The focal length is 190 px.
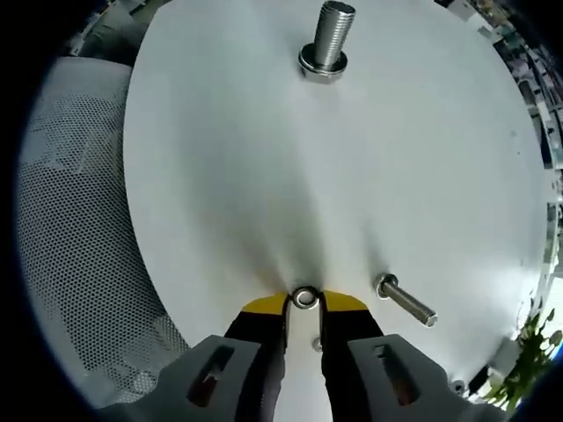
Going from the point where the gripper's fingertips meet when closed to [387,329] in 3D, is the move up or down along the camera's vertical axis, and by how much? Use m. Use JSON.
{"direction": "down", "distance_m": 0.051}

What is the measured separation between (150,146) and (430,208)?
239mm

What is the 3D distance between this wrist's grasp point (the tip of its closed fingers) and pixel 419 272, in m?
0.097

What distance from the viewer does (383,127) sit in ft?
0.401

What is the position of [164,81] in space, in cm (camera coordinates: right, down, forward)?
(-12.1, -12.4, 11.1)

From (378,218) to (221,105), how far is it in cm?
14.2

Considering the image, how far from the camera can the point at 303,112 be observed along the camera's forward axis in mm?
119

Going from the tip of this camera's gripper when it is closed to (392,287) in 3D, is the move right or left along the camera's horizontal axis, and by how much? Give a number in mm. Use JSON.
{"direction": "right", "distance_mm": 57}

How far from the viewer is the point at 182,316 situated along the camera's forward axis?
0.118 meters

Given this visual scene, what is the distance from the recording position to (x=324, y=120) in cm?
12.0

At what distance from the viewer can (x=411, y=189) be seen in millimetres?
125

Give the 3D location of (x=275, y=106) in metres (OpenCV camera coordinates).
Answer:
(-0.012, -0.075, 0.118)

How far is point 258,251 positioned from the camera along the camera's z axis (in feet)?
0.394

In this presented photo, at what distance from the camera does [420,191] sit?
4.95 inches

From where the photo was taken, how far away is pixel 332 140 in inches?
4.74

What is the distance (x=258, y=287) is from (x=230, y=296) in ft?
0.077

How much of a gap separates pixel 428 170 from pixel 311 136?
0.343ft

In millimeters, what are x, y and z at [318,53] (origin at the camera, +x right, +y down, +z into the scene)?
(17, -109, 92)

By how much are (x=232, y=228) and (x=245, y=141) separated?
5.9 cm

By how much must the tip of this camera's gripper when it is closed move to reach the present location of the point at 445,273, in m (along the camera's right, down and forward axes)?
(0.139, 0.006, 0.003)

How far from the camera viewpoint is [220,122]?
116 mm

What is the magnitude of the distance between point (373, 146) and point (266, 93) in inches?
3.45
